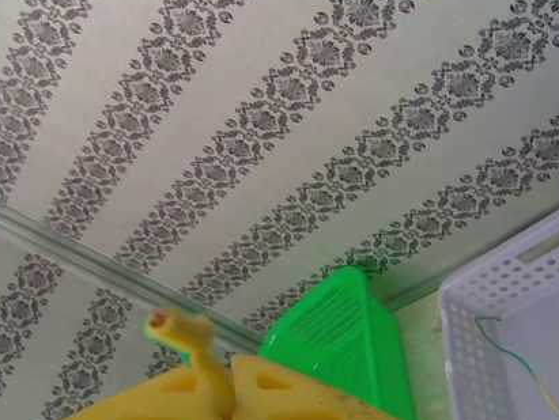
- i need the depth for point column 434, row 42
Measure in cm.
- 54.0 cm
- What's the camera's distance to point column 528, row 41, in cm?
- 52.6 cm
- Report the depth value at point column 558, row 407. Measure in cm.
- 54.6 cm
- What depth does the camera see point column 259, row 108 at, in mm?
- 633 mm
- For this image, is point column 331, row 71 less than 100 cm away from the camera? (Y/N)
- Y
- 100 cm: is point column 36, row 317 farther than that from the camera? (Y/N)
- N
